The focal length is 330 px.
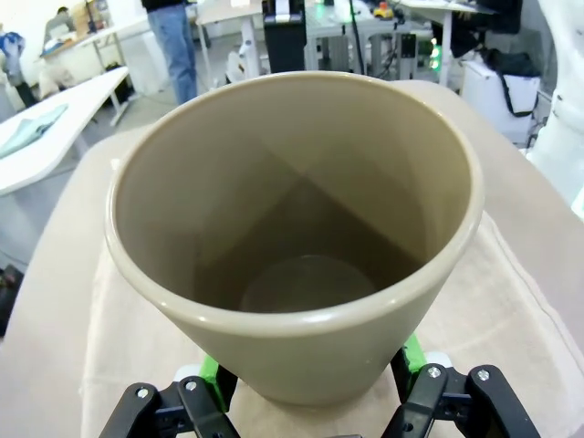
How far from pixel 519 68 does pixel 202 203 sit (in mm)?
2108

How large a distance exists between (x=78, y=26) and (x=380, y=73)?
3374 mm

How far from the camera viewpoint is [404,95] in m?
0.094

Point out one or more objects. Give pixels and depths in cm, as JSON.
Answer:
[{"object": "matte brown tumbler", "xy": [301, 229], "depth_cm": 15.4}]

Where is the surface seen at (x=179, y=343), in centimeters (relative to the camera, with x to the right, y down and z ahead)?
(-7.7, 8.2, 20.9)

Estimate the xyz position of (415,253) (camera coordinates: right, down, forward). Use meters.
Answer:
(0.046, 0.011, 0.116)

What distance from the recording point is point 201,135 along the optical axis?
0.357 ft

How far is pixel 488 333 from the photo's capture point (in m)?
0.180

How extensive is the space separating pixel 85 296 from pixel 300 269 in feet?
0.708

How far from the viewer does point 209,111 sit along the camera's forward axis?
0.107m

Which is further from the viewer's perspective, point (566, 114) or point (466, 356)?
point (566, 114)

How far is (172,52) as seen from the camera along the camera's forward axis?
1944 mm

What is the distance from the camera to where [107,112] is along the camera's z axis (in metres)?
3.046

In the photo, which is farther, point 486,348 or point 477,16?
point 477,16

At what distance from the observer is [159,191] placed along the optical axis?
0.100m

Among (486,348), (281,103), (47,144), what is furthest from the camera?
(47,144)

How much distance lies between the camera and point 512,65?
145.4 cm

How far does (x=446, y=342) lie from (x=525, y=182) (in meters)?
0.225
